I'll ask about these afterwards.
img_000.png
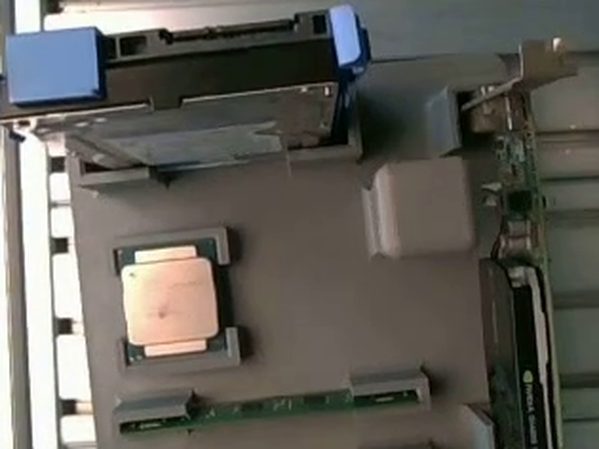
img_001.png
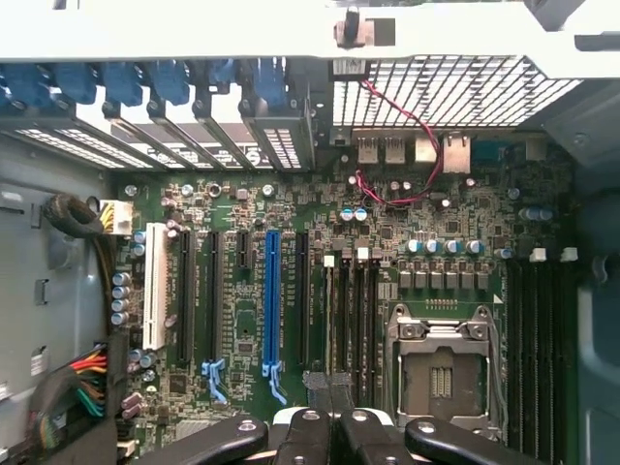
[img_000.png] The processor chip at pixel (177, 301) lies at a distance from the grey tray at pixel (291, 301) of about 54 millimetres.
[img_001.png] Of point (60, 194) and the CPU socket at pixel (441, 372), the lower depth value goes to point (60, 194).
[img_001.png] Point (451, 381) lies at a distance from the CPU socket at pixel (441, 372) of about 9 millimetres.
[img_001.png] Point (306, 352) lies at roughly 261 millimetres from the camera.
